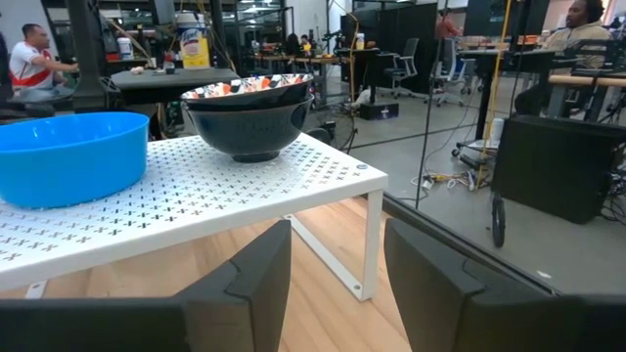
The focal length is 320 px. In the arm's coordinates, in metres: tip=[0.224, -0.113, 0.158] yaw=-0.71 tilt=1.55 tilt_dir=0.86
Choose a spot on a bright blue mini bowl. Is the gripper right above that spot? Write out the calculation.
Bright blue mini bowl: at (72, 155)
Spot straight below the gripper: (339, 320)
Gap right in the picture ≈ -0.168 m
Gap up in the picture ≈ 0.102 m
Picture right, in the arm's axes = (cos(yaw), sin(yaw)) = (cos(-0.71), sin(-0.71)) = (0.758, -0.652)
Picture up, in the arm's axes = (-sin(yaw), cos(yaw)) = (0.652, 0.758)
Move = gap right × picture right + gap up × picture up = -0.168 × (0.758, -0.652) + 0.102 × (0.652, 0.758) = (-0.061, 0.187) m
New position = tip + move = (0.224, -0.113) + (-0.061, 0.187) = (0.163, 0.074) m
Distance to move = √((-0.061)² + 0.187²) = 0.197 m
Lined up (within 0.02 m)? 0.197 ≥ 0.02, so no
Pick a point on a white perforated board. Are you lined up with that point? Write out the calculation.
White perforated board: at (201, 195)
Spot straight below the gripper: (339, 320)
Gap right in the picture ≈ -0.096 m
Gap up in the picture ≈ 0.124 m
Picture right, in the arm's axes = (cos(yaw), sin(yaw)) = (cos(-0.71), sin(-0.71)) = (0.758, -0.652)
Picture up, in the arm's axes = (-sin(yaw), cos(yaw)) = (0.652, 0.758)
Move = gap right × picture right + gap up × picture up = -0.096 × (0.758, -0.652) + 0.124 × (0.652, 0.758) = (0.008, 0.157) m
New position = tip + move = (0.224, -0.113) + (0.008, 0.157) = (0.232, 0.044) m
Distance to move = √(0.008² + 0.157²) = 0.157 m
Lined up (within 0.02 m)? 0.157 ≥ 0.02, so no
